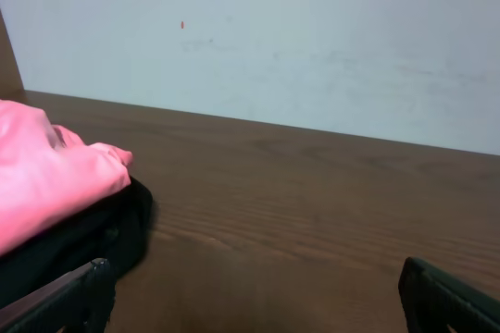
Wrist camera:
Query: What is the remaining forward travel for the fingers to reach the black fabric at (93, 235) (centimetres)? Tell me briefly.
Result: 12.8 cm or so.
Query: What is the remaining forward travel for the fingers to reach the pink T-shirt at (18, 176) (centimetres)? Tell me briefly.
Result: 11.0 cm or so.
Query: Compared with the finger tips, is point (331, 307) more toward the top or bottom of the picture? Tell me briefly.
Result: Point (331, 307) is closer to the bottom edge than the finger tips.
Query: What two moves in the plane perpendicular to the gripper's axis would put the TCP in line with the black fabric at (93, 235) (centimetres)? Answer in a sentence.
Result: The gripper should go 13.3 cm to the left and 8.9 cm down.
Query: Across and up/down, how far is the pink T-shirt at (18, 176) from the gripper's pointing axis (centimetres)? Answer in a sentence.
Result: To line the gripper up with the pink T-shirt at (18, 176) in its own frame, it should move 16.1 cm to the left and 2.4 cm down.
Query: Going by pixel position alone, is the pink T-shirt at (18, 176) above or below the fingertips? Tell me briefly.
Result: The pink T-shirt at (18, 176) appears above the fingertips in the shot.
